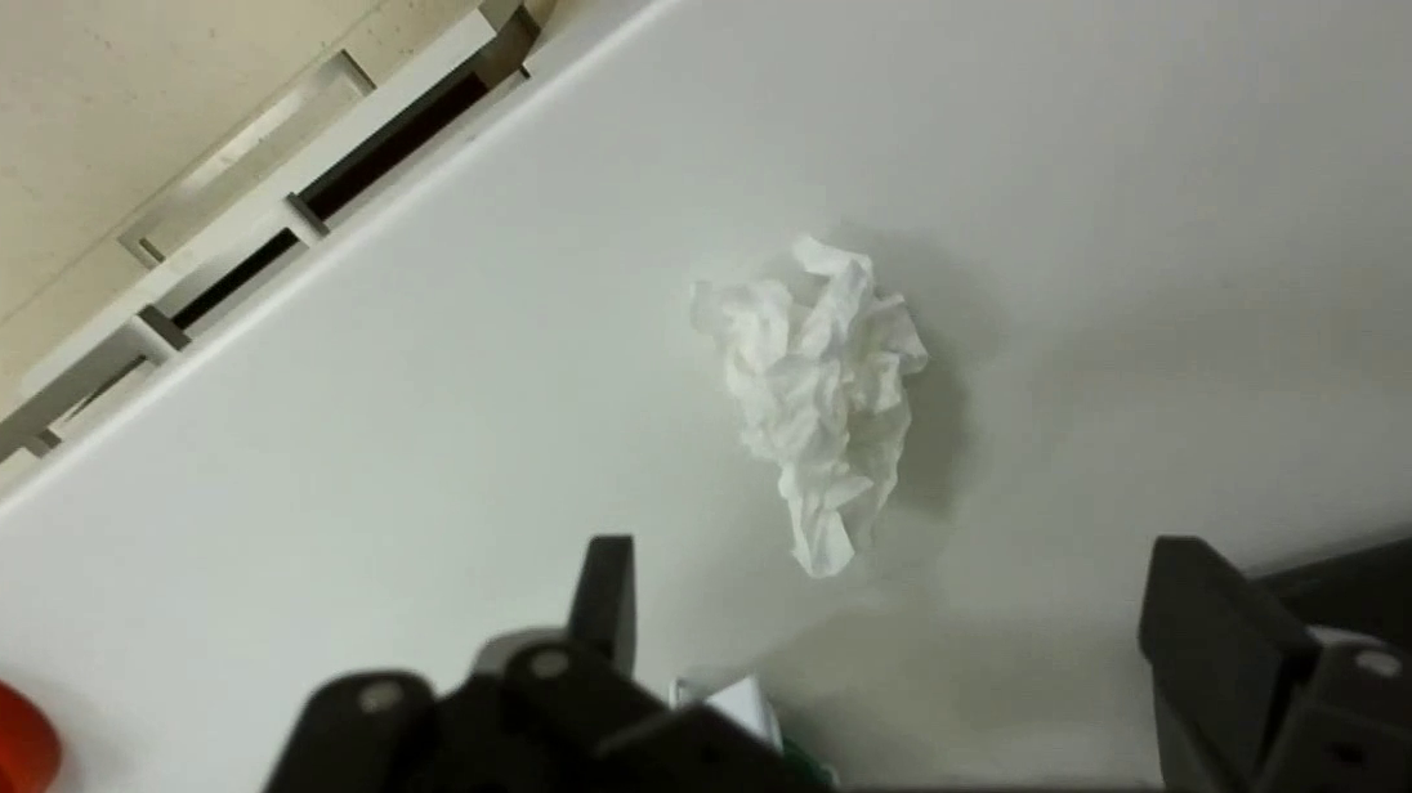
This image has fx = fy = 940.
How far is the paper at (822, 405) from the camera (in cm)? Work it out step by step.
Physical span ≈ 5.3 cm
Opposite edges: (741, 441), (926, 360)
Span in pixels = √((926 − 741)² + (441 − 360)²) = 202 px
Distance from the camera = focal length × physical span / span in pixels = 940 × 5.3 / 202 = 24.7 cm
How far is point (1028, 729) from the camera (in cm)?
34.6
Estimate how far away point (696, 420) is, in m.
0.26
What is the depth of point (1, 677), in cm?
29.5
